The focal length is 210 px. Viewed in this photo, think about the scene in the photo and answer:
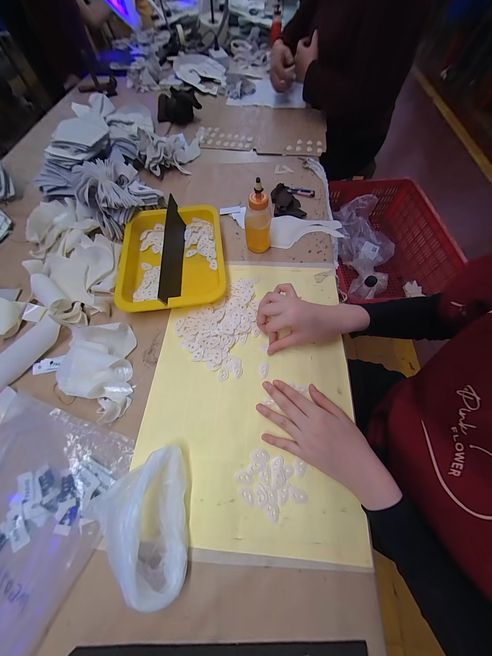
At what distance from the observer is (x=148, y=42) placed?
1120 millimetres

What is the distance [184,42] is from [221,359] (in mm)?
1728

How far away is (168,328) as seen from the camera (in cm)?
38.6

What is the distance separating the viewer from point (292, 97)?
0.85m

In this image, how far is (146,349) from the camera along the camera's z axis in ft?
1.23

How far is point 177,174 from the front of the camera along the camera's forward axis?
579 millimetres

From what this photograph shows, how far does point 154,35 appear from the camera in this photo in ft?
3.75

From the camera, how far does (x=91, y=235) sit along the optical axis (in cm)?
47.5

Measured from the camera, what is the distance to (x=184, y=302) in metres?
0.37

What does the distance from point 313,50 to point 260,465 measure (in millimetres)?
1219

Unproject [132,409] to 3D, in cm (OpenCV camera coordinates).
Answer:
(-17.6, 12.7, 33.1)

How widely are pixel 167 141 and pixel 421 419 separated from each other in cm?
79.8

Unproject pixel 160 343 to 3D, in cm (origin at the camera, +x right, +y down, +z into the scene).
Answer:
(-15.1, 2.8, 37.8)

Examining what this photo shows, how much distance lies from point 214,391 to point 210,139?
82.1 cm

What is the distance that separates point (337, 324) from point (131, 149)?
658mm

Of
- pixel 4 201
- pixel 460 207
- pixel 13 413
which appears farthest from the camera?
pixel 460 207

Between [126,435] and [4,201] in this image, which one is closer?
[126,435]

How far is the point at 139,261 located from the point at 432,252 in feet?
3.19

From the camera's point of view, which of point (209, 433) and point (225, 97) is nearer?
point (209, 433)

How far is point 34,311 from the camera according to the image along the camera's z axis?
382 mm

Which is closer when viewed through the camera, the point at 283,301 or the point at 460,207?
the point at 283,301

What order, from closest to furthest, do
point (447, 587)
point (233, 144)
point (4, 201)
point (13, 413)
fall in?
point (447, 587)
point (13, 413)
point (4, 201)
point (233, 144)

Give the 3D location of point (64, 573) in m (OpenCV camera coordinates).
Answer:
(-0.212, 0.288, 0.251)
